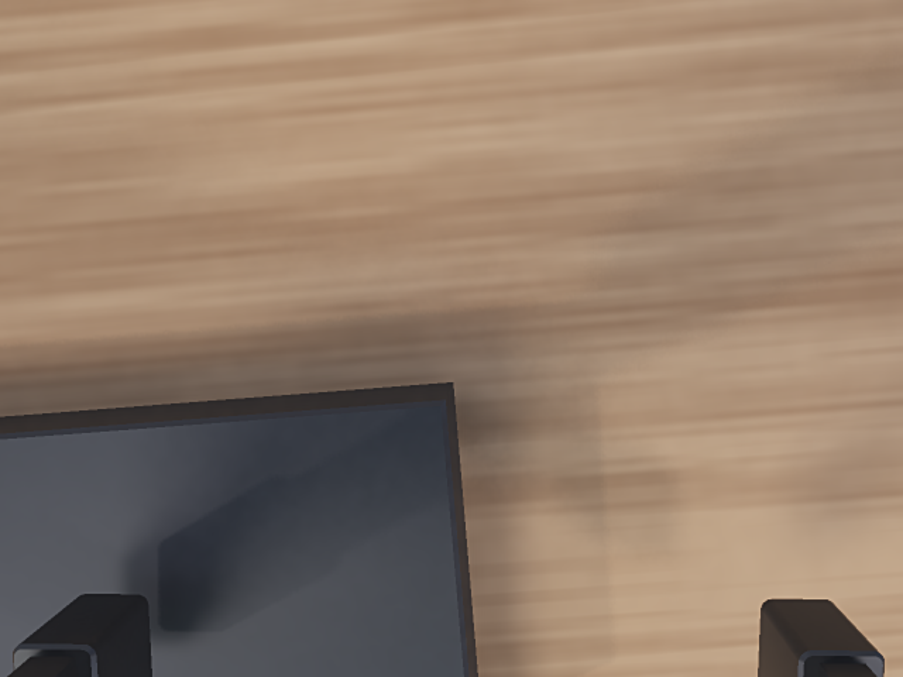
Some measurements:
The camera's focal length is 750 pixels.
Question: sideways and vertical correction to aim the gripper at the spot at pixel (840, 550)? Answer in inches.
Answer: right: 2.8 inches; up: 0.1 inches

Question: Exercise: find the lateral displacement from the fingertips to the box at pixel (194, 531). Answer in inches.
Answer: left: 1.7 inches

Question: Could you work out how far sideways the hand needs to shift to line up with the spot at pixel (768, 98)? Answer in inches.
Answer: right: 2.2 inches

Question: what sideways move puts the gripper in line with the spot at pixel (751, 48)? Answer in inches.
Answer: right: 2.0 inches

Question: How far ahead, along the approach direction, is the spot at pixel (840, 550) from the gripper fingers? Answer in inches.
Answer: approx. 1.2 inches

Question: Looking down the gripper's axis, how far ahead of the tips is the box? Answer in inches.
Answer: approx. 0.3 inches

